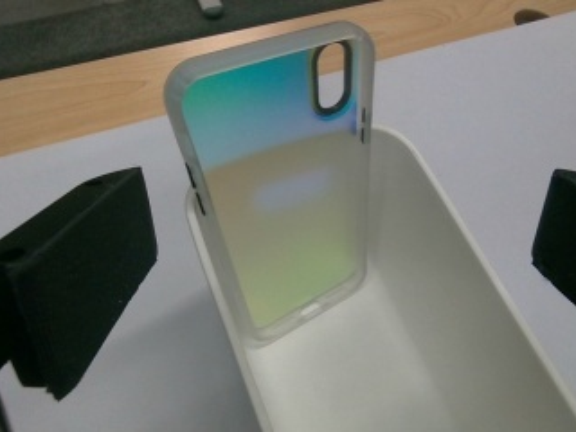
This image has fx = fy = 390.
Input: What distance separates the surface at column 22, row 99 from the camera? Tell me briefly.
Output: Roughly 319 mm.
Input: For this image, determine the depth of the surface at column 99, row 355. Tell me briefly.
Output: Looks like 210 mm.
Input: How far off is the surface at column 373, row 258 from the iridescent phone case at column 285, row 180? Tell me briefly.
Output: ~91 mm
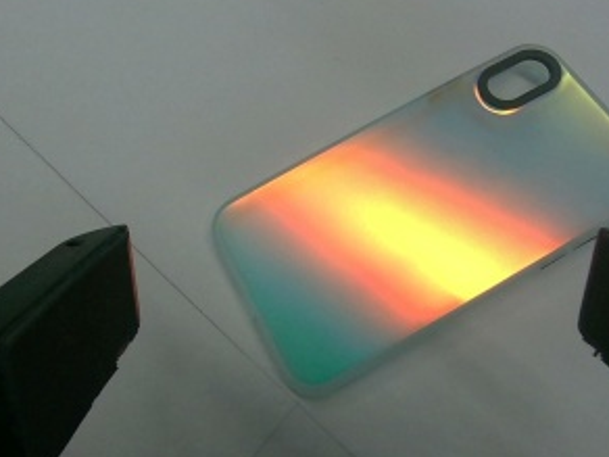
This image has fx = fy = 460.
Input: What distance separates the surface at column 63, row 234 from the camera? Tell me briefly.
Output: Roughly 181 mm.
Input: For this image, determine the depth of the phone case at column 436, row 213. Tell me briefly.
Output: Looks like 166 mm.
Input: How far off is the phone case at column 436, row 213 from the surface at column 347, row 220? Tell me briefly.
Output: ~33 mm
